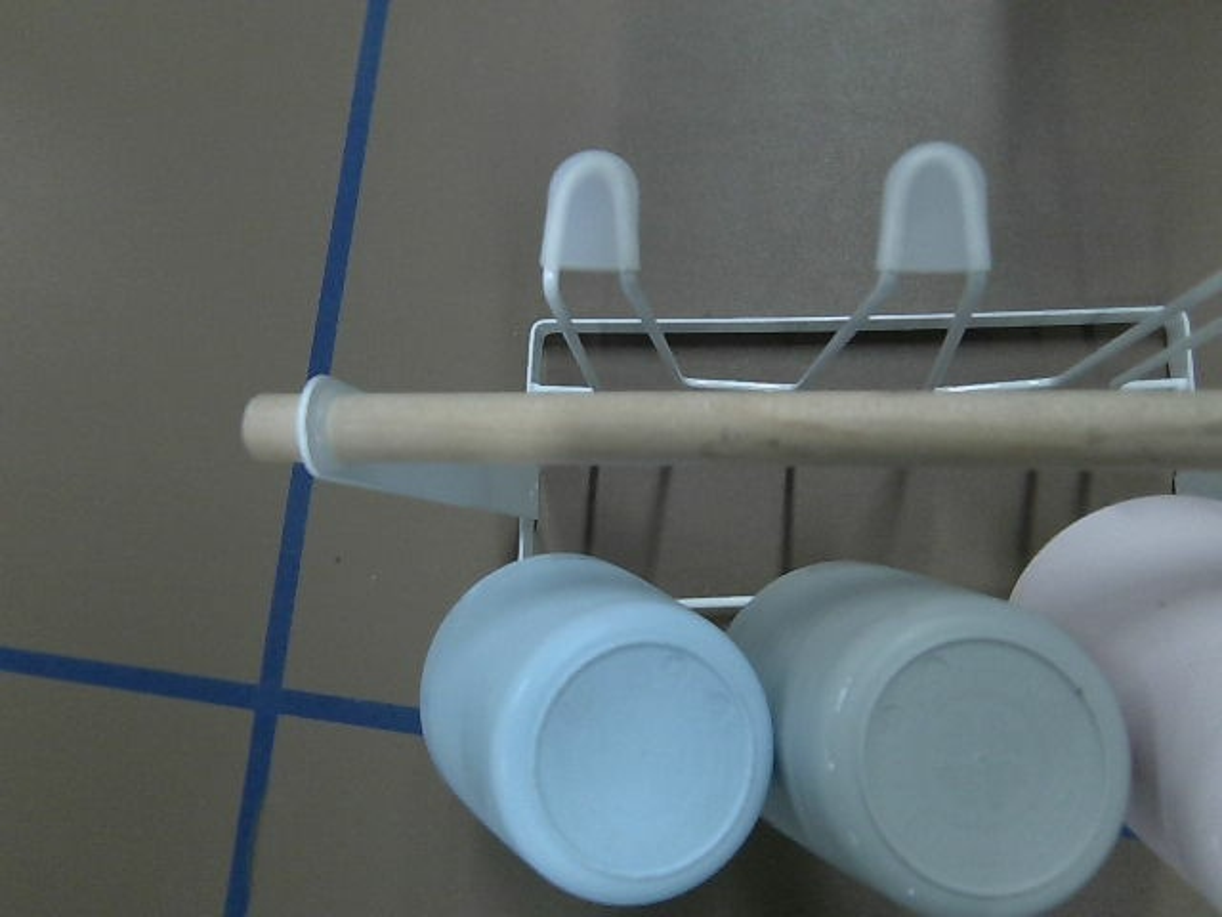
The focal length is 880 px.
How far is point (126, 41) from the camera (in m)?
0.40
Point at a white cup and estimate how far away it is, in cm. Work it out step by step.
Location: (596, 721)
Endpoints: (514, 849), (677, 605)
Apparent size = √((677 - 514)² + (849 - 605)²) = 293 px
True size ≈ 5.4 cm
Depth = focal length · true size / apparent size = 880 · 5.4 / 293 = 16.2 cm
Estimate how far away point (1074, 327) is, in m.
0.31
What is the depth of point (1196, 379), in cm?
30.3
